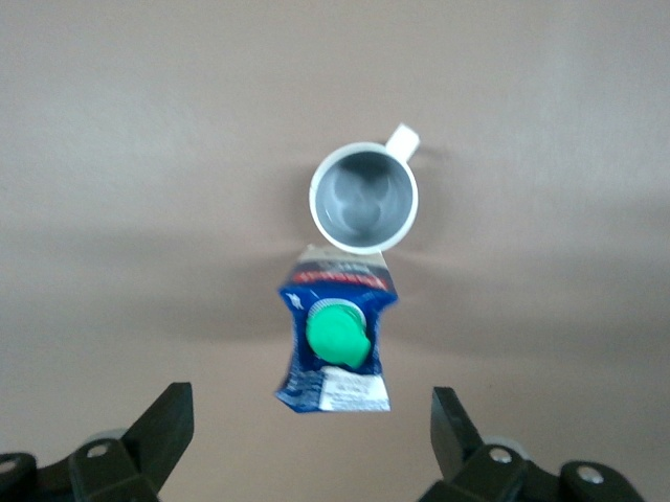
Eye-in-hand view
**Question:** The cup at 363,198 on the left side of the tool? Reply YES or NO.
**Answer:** NO

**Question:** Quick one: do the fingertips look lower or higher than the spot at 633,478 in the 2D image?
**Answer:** higher

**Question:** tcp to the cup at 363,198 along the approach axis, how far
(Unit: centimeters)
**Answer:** 24.9 cm

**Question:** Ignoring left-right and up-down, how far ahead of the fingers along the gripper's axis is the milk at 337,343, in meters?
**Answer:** 0.073 m

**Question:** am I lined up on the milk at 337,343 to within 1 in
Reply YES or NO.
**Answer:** YES

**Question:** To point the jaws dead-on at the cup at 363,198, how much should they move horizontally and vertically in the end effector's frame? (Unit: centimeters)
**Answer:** right by 3.5 cm; up by 9.8 cm

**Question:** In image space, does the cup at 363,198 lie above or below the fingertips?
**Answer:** above

